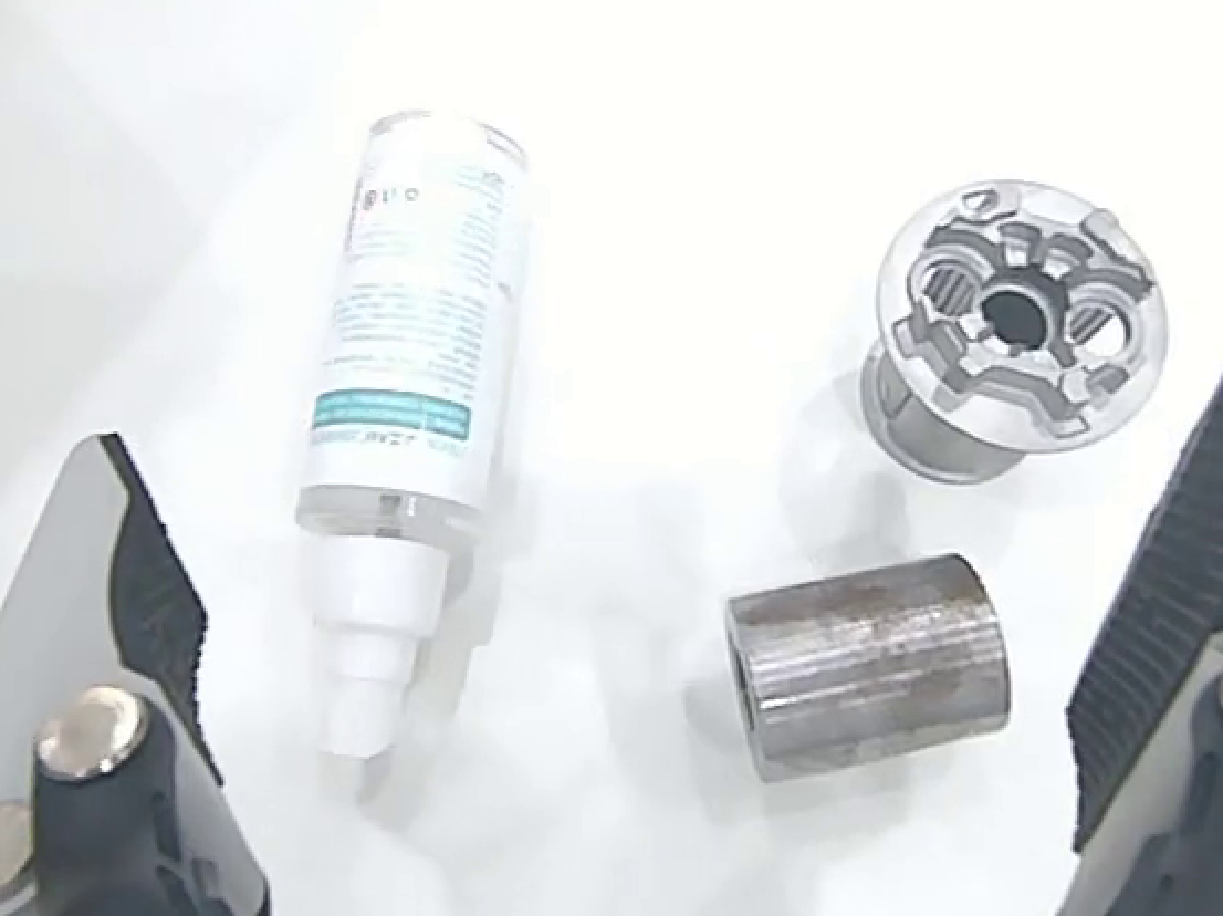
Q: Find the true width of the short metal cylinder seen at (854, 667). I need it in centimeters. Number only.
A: 3.5
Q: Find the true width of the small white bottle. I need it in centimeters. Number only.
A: 3.7
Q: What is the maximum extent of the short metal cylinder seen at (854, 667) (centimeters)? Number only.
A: 5.2
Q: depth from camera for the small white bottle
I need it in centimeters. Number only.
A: 22.4
